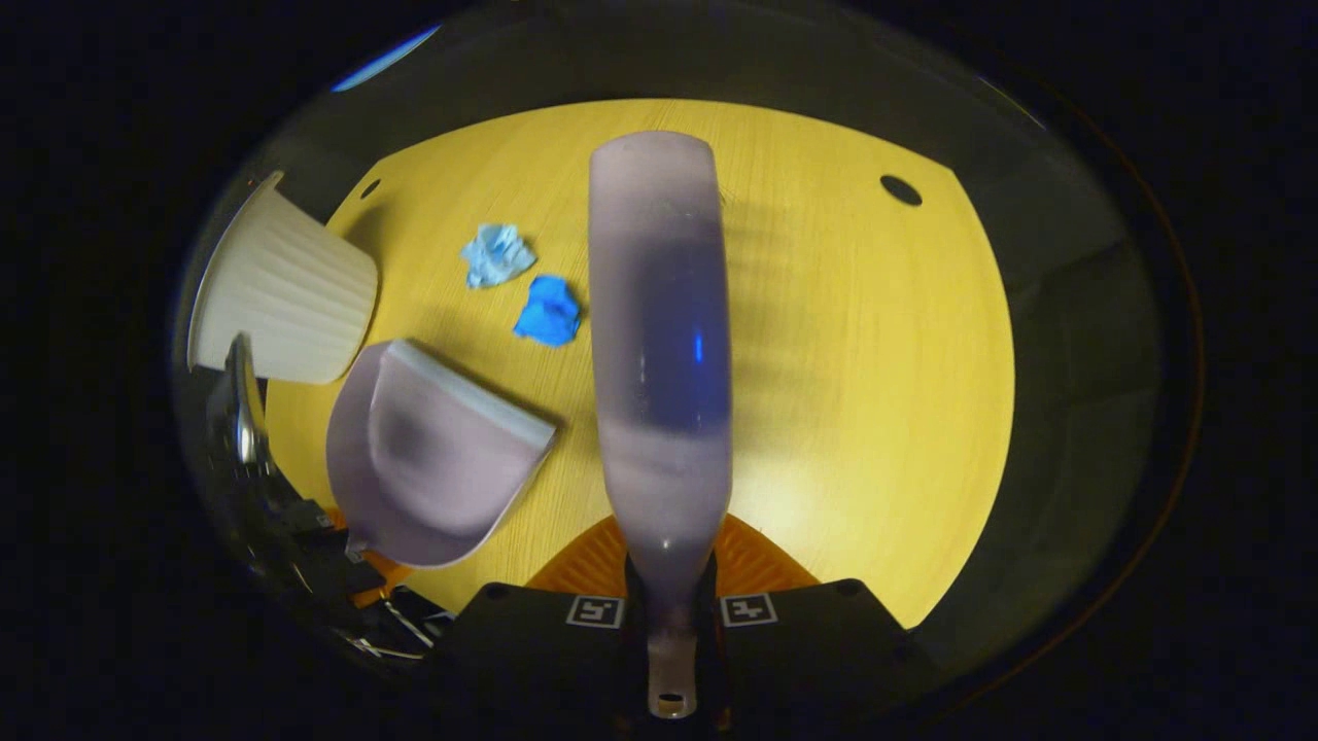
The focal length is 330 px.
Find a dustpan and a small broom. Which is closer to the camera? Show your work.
Dustpan: at (432, 453), depth ≈ 23.5 cm
Small broom: at (659, 340), depth ≈ 8.1 cm
Compare the depths: 8.1 < 23.5
Closer to the camera: small broom
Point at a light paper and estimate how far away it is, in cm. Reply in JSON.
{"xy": [496, 254], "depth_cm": 24.2}
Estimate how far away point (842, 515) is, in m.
0.206
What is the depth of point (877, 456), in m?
0.211
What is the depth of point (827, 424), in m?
0.217
